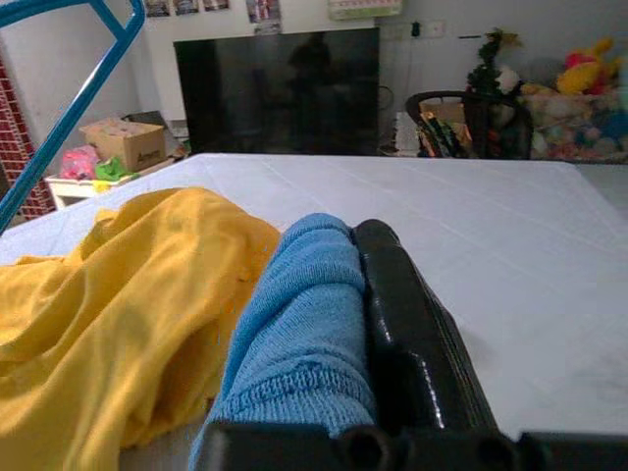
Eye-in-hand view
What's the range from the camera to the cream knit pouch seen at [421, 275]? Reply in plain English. I can't answer that: there isn't a cream knit pouch in the photo.
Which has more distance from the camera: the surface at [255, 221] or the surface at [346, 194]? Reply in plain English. Checking the surface at [346, 194] against the surface at [255, 221], the farther from the camera turns out to be the surface at [346, 194].
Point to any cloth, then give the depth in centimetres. [305, 335], 6.2 centimetres
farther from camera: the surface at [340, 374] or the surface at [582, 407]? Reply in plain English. In this photo, of the surface at [340, 374] and the surface at [582, 407], the more distant one is the surface at [582, 407].
